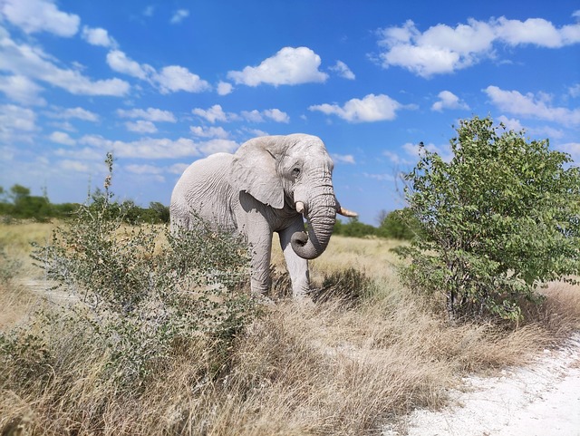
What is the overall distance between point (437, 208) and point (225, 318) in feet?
14.9

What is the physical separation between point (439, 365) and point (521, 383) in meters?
1.22

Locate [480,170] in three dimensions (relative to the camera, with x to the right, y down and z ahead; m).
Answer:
(2.81, -0.69, 7.25)

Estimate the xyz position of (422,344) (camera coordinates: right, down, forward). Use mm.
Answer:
(1696, 1621, 6277)

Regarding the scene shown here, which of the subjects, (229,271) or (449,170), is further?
(449,170)

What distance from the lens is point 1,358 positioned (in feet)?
12.1

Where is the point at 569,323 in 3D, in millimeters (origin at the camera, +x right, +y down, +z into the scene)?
(5165, 1942, 9078)

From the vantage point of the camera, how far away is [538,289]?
11.4 metres

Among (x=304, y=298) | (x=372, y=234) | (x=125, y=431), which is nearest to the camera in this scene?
(x=125, y=431)

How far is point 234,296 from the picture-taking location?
4.96 metres

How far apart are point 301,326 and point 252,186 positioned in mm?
2625

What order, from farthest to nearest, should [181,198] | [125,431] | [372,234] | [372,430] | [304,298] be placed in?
1. [372,234]
2. [181,198]
3. [304,298]
4. [372,430]
5. [125,431]

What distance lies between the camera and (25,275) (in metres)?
10.3

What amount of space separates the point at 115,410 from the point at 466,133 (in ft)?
21.9

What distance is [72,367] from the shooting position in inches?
156

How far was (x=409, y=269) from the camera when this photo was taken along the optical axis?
838 cm

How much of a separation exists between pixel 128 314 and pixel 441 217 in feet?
16.5

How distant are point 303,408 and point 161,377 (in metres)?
1.20

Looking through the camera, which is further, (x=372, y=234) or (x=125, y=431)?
(x=372, y=234)

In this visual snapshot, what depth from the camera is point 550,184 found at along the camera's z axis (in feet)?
25.1

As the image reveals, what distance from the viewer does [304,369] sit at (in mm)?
4844

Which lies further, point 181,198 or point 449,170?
point 181,198

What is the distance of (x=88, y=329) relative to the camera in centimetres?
434
